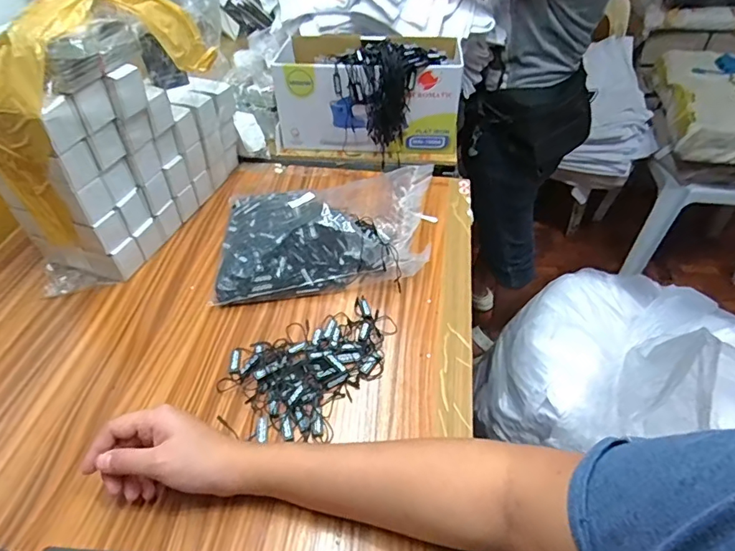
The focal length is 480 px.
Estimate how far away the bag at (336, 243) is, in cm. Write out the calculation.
Endpoints: (215, 285), (430, 247)
Actual size ≈ 27.2 cm
Size in the image = √((430 − 215)² + (285 − 247)²) = 218 px
Depth = focal length × actual size ÷ size in the image = 480 × 27.2 ÷ 218 = 59.9 cm
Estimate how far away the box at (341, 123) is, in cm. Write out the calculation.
Endpoints: (274, 95), (459, 102)
Actual size ≈ 29.0 cm
Size in the image = √((459 − 274)² + (102 − 95)²) = 185 px
Depth = focal length × actual size ÷ size in the image = 480 × 29.0 ÷ 185 = 75.2 cm
